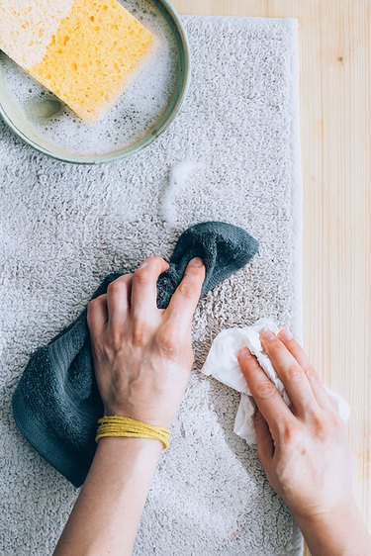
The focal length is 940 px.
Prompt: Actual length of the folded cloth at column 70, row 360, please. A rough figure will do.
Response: Roughly 11 in.

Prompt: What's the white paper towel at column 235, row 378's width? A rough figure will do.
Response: Roughly 4 in.

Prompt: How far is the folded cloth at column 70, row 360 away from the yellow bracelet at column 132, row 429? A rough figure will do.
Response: Roughly 3 in.

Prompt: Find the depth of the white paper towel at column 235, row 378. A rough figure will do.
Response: Roughly 35 in.

